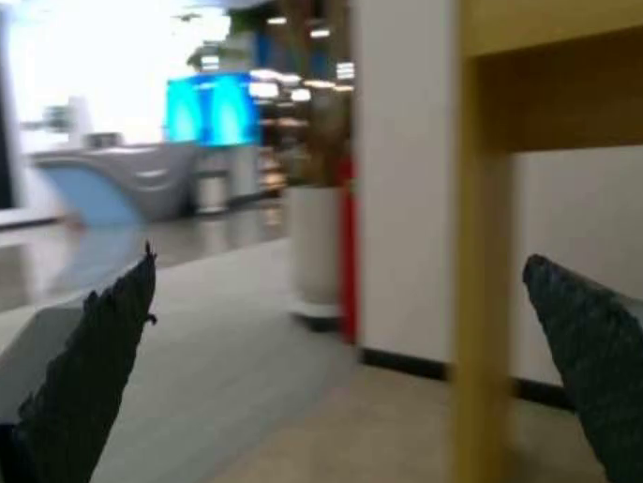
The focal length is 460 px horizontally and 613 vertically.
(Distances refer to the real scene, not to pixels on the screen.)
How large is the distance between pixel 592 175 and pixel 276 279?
1.96 metres

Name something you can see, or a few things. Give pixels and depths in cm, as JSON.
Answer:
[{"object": "wooden table leg", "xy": [484, 312], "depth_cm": 85.0}]

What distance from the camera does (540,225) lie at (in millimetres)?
1253

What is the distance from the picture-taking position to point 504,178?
934 millimetres

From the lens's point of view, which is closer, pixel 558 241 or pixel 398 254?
pixel 558 241

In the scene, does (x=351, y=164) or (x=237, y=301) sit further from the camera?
(x=237, y=301)

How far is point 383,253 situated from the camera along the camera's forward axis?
151.0 centimetres

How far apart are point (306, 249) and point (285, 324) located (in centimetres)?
30.4

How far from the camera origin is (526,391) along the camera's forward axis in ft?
4.19

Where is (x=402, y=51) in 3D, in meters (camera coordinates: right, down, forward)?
(0.248, -0.439, 1.435)

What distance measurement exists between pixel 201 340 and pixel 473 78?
4.781 feet

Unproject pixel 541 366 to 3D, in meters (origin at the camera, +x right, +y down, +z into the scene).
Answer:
(0.605, 0.259, 1.258)

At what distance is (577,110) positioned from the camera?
936 mm

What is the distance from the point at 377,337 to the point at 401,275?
0.18 metres

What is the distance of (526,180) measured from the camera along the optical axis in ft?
4.16

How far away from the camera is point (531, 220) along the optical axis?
49.74 inches

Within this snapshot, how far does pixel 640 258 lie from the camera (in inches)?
44.37

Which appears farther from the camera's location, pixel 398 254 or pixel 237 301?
pixel 237 301
